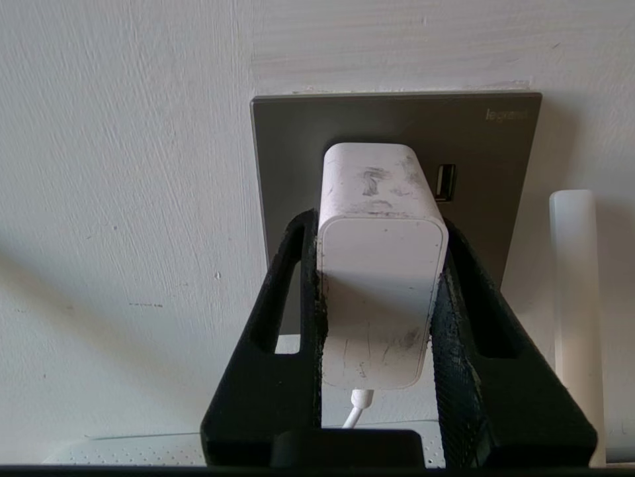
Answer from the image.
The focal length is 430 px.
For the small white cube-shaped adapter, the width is 1 inch.
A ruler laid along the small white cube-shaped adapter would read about 3 inches.
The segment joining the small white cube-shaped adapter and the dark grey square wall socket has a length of 2 inches.
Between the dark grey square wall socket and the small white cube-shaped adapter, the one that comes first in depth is the small white cube-shaped adapter.
